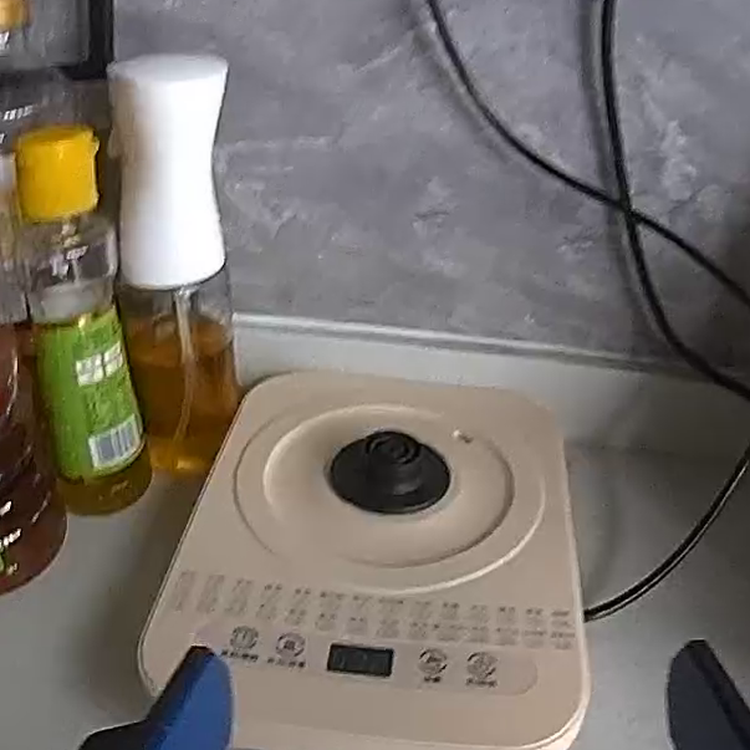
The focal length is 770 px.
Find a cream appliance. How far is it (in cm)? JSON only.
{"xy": [379, 541], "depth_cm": 32.7}
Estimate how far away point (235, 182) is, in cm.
37.4
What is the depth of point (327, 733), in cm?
25.1
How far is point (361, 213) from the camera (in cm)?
38.3
